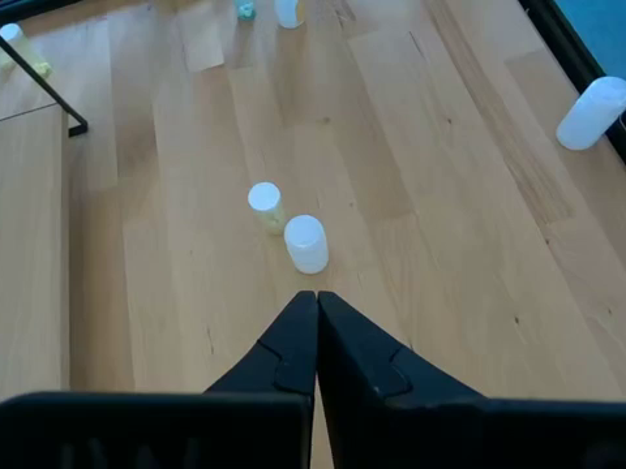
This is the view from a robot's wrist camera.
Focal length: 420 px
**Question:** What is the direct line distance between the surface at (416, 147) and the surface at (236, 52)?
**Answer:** 24.1 centimeters.

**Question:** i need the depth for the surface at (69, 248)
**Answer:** 41.5 centimeters.

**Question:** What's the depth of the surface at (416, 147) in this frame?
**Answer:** 42.4 centimeters.

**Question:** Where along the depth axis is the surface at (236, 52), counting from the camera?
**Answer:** 49.3 centimeters.

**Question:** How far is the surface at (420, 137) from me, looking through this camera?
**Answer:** 42.8 centimeters.

